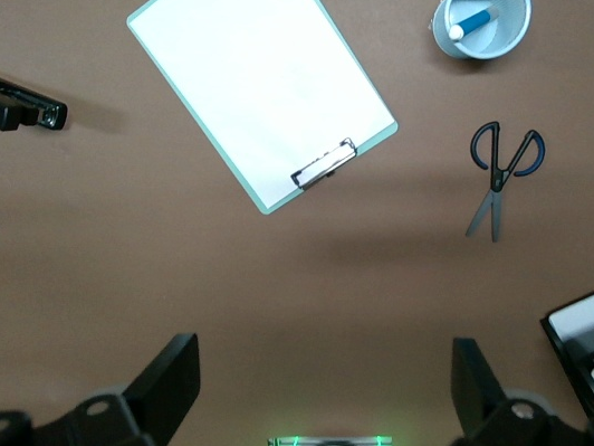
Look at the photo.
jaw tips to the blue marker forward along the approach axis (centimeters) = 32.8
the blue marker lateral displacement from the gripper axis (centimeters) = 13.4 to the right
